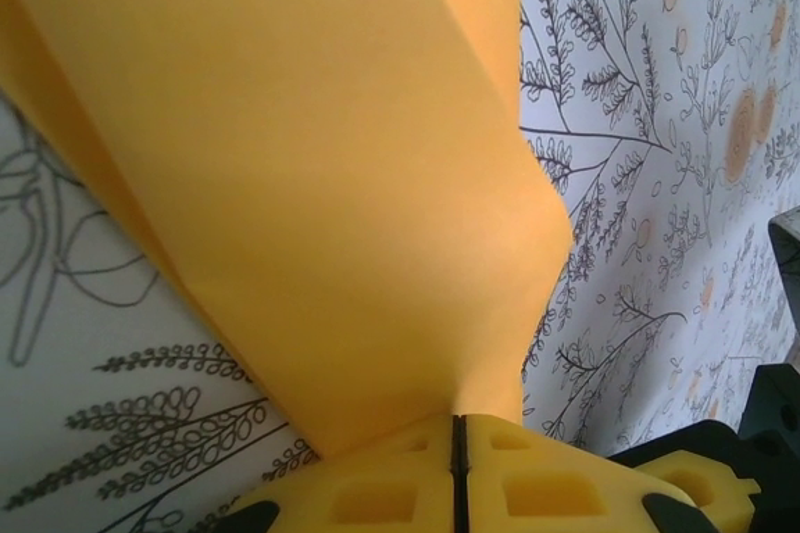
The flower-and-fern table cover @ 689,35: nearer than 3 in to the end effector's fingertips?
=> No.
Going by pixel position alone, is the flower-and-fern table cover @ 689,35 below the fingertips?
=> No.
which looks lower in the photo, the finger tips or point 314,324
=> The finger tips.
